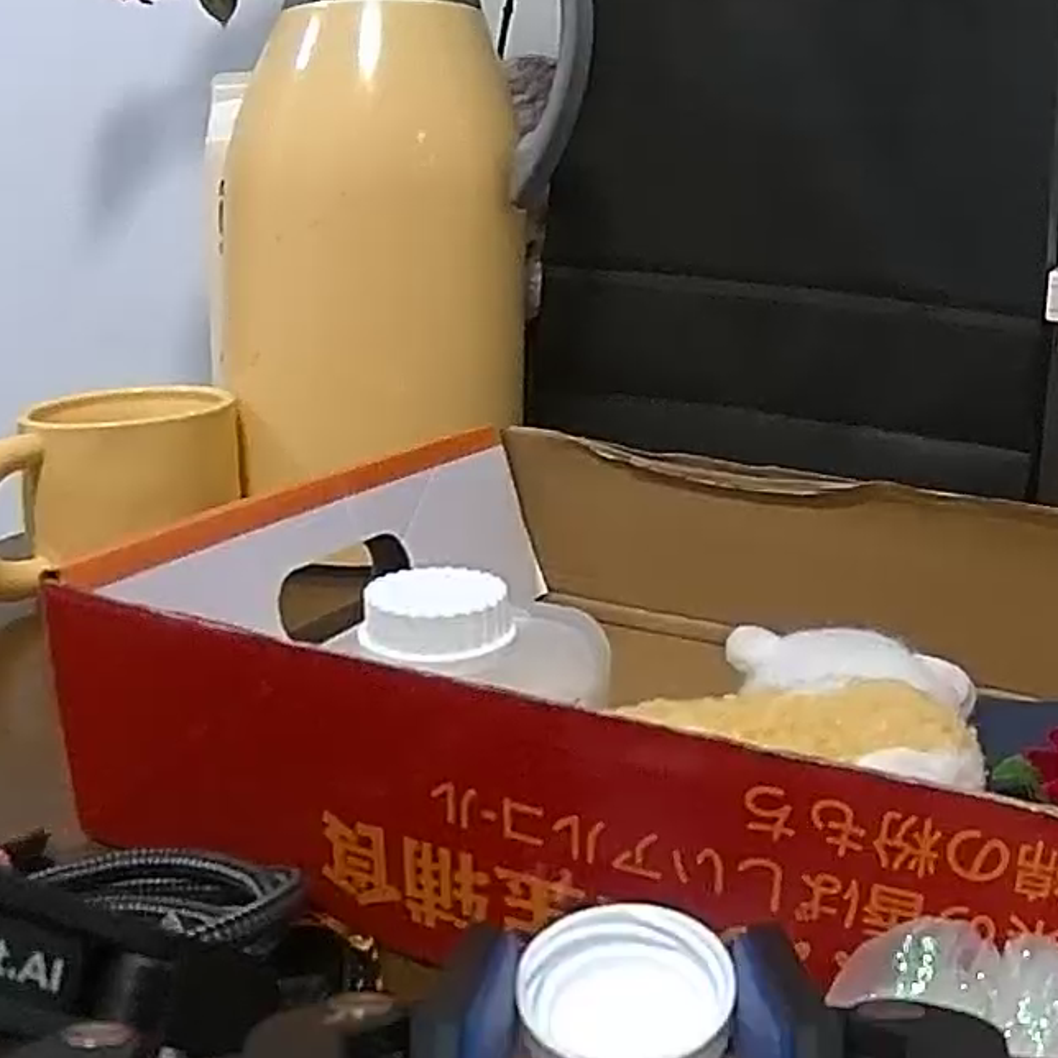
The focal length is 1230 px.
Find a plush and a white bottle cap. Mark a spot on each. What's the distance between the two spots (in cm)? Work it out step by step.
Plush: pixel (864, 700), depth ≈ 25.1 cm
White bottle cap: pixel (426, 618), depth ≈ 29.7 cm
Difference in the image plane ≈ 10.0 cm
Depth difference = 29.7 − 25.1 = 4.6 cm
Distance = √(difference in the image plane² + depth difference²) = √(10.0² + 4.6²) = 11.0 cm
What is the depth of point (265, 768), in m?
0.25
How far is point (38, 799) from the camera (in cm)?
31.8
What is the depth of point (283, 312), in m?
0.49
